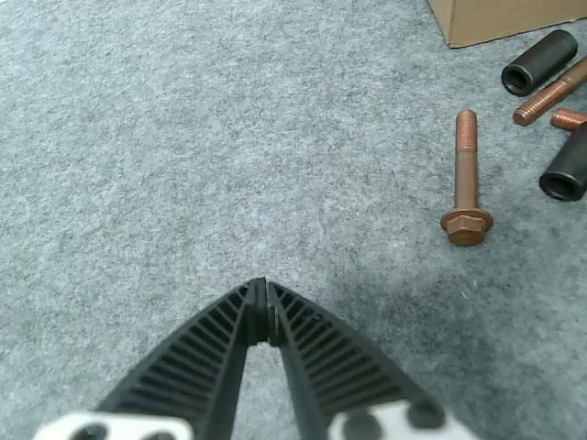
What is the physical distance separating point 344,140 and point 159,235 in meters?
0.113

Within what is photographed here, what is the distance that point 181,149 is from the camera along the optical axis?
0.250 metres

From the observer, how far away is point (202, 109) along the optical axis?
0.865ft

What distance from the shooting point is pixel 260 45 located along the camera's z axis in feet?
0.929

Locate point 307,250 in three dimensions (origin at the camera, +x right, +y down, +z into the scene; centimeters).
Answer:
(0.8, 1.5, 19.9)

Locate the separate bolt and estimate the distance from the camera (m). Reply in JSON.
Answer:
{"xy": [465, 174], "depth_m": 0.189}

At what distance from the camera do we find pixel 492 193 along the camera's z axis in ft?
0.633

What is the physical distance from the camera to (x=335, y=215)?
0.205m

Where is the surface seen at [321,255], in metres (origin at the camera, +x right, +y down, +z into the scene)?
(0.014, 0.017, 0.197)

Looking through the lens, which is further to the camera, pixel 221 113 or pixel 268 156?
pixel 221 113

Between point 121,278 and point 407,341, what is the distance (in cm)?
14.4

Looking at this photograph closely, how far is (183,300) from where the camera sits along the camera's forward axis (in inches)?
7.90

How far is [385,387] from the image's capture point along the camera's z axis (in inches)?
3.21

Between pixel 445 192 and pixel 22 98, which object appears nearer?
pixel 445 192

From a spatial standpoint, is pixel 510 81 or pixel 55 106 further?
pixel 55 106

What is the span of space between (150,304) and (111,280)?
0.029 metres

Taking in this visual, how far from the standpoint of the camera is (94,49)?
324 millimetres

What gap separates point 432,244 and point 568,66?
0.126 metres
